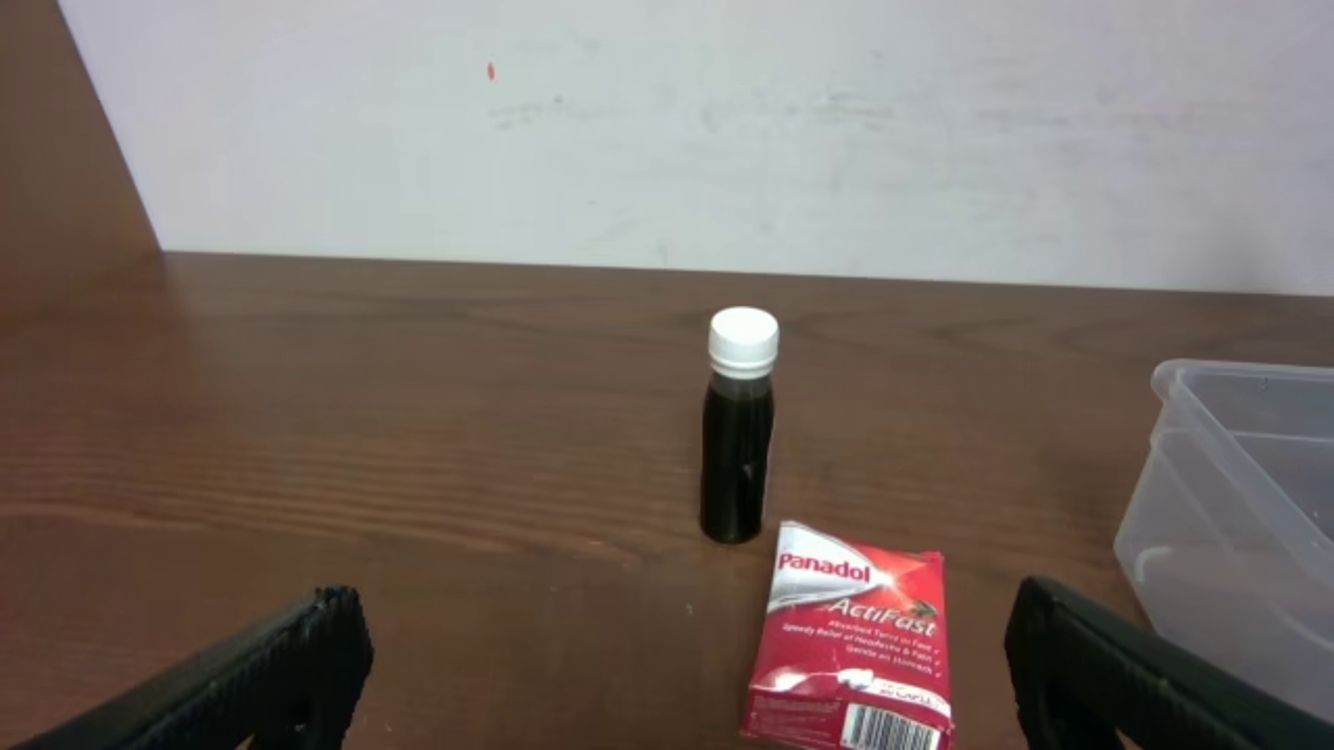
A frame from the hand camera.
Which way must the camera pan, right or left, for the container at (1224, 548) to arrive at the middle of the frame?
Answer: Right.
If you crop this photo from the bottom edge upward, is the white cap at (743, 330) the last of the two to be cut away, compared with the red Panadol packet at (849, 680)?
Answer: Yes.
